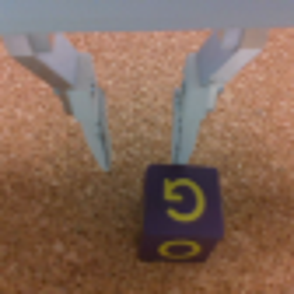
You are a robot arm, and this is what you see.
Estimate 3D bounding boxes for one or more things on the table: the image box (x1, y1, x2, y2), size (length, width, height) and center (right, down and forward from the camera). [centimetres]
1. purple letter cube: [140, 164, 224, 262], [3.9, 3.8, 3.8], [1.5, 3.3, 18.0] cm

